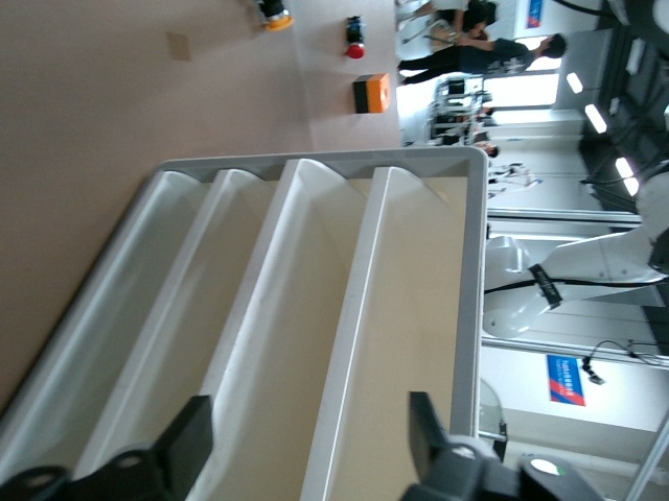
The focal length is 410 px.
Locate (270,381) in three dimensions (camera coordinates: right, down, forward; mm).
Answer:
(-41, 77, 245)

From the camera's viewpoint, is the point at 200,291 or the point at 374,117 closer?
the point at 200,291

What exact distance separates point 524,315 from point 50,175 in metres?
0.761

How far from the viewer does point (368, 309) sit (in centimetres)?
24.5

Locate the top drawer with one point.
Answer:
[418,293]

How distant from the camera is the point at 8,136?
0.837 feet

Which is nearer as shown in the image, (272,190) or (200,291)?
(200,291)

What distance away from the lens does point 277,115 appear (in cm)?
57.5

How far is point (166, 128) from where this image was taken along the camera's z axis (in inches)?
14.91

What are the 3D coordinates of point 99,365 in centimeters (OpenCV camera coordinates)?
(-18.1, 8.4, 30.5)

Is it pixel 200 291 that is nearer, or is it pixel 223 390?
pixel 223 390

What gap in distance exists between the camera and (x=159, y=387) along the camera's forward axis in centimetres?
25.8

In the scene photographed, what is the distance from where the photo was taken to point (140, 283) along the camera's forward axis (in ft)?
1.093

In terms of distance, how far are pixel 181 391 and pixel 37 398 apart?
96mm

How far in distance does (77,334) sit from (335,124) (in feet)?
2.011

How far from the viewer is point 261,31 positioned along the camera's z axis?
1.714ft

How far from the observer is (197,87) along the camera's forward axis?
41.3 centimetres

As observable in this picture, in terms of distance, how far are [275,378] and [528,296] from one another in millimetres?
650
